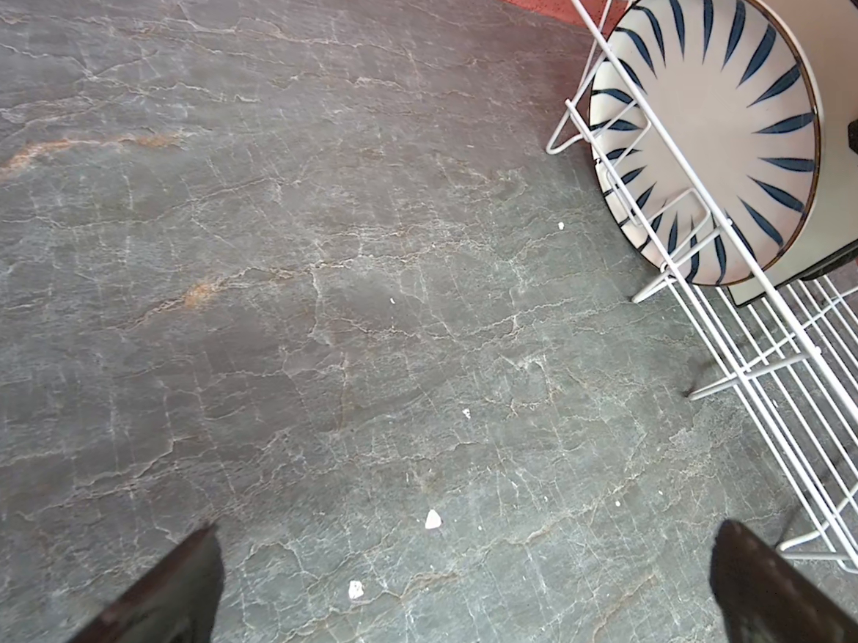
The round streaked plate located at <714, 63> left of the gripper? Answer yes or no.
no

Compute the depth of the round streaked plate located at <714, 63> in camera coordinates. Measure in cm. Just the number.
32.4

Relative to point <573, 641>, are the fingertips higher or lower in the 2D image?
higher

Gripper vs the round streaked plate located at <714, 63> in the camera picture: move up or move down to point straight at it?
up

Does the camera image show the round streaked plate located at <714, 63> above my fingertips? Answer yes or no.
yes

